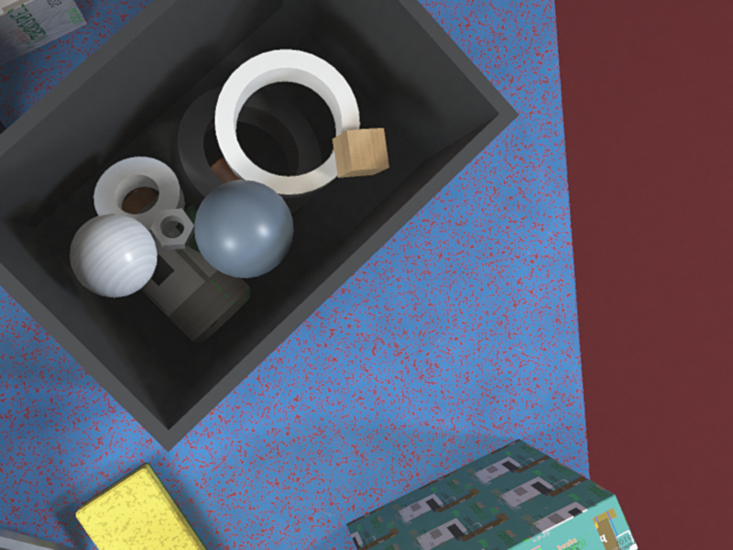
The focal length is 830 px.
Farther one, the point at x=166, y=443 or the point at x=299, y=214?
the point at x=299, y=214
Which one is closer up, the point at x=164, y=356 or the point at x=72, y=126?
the point at x=72, y=126
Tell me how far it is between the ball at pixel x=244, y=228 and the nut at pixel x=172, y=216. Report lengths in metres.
~0.077 m
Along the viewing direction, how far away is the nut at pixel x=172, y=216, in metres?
~0.584 m
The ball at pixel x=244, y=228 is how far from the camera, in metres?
~0.534 m
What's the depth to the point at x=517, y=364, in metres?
~0.754 m
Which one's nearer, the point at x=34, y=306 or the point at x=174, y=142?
the point at x=34, y=306
